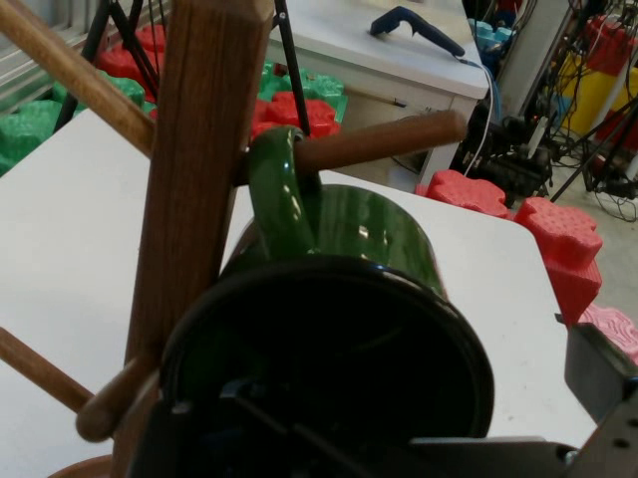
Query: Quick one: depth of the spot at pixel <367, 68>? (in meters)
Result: Estimated at 1.303 m.
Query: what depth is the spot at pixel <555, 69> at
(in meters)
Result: 2.224 m from the camera.
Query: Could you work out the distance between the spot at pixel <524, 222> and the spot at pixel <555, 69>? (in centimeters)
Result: ~151.2 cm
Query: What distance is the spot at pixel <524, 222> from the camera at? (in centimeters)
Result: 94.5 cm from the camera.
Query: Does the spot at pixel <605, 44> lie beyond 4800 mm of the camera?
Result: No.
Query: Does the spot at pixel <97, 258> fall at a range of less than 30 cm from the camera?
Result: No.
